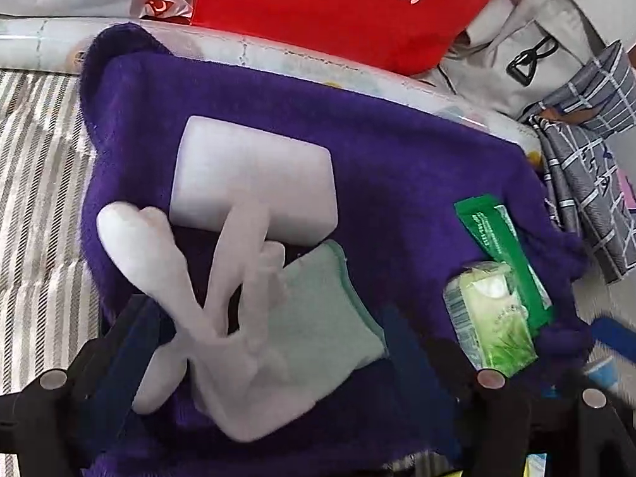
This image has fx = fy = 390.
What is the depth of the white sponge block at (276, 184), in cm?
19.4
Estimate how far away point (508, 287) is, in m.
0.222
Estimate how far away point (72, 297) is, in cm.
16.0
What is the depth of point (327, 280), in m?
0.190
